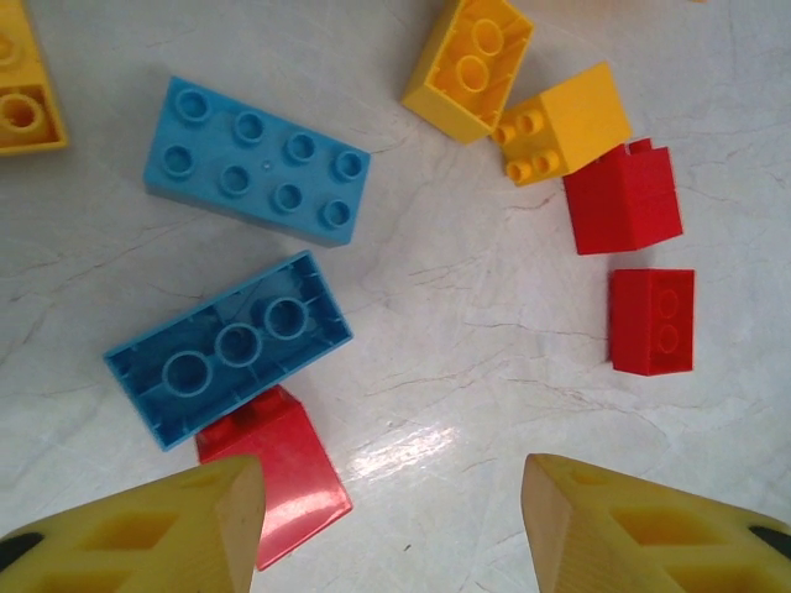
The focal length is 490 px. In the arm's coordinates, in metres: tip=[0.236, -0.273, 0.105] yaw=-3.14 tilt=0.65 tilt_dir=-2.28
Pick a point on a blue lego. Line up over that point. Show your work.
Blue lego: pixel (204, 363)
Where the gripper would land: (308, 423)
Error right in the picture ≈ -0.027 m
Error up in the picture ≈ 0.018 m
Picture right, in the arm's axes = (cos(yaw), sin(yaw)) = (cos(-3.14), sin(-3.14)) = (-1.000, -0.002)
Picture up, in the arm's axes = (-sin(yaw), cos(yaw)) = (0.002, -1.000)
Move = error right × picture right + error up × picture up = -0.027 × (-1.000, -0.002) + 0.018 × (0.002, -1.000) = (0.027, -0.018) m
Target = tip + move = (0.236, -0.273) + (0.027, -0.018) = (0.263, -0.291) m
Distance to move = √(0.027² + (-0.018)²) = 0.032 m
Lined up to begin with (within 0.02 m)? 0.032 ≥ 0.02, so no
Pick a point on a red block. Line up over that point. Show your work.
Red block: pixel (270, 429)
Where the gripper would land: (308, 423)
Error right in the picture ≈ -0.011 m
Error up in the picture ≈ 0.000 m
Picture right, in the arm's axes = (cos(yaw), sin(yaw)) = (cos(-3.14), sin(-3.14)) = (-1.000, -0.002)
Picture up, in the arm's axes = (-sin(yaw), cos(yaw)) = (0.002, -1.000)
Move = error right × picture right + error up × picture up = -0.011 × (-1.000, -0.002) + 0.000 × (0.002, -1.000) = (0.011, 0.000) m
Target = tip + move = (0.236, -0.273) + (0.011, 0.000) = (0.247, -0.273) m
Distance to move = √(0.011² + 0.000²) = 0.011 m
Lined up to begin with (within 0.02 m)? 0.011 < 0.02, so yes
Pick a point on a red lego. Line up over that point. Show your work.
Red lego: pixel (622, 197)
Where the gripper would land: (308, 423)
Error right in the picture ≈ 0.129 m
Error up in the picture ≈ 0.078 m
Picture right, in the arm's axes = (cos(yaw), sin(yaw)) = (cos(-3.14), sin(-3.14)) = (-1.000, -0.002)
Picture up, in the arm's axes = (-sin(yaw), cos(yaw)) = (0.002, -1.000)
Move = error right × picture right + error up × picture up = 0.129 × (-1.000, -0.002) + 0.078 × (0.002, -1.000) = (-0.129, -0.078) m
Target = tip + move = (0.236, -0.273) + (-0.129, -0.078) = (0.107, -0.351) m
Distance to move = √((-0.129)² + (-0.078)²) = 0.151 m
Lined up to begin with (within 0.02 m)? 0.151 ≥ 0.02, so no
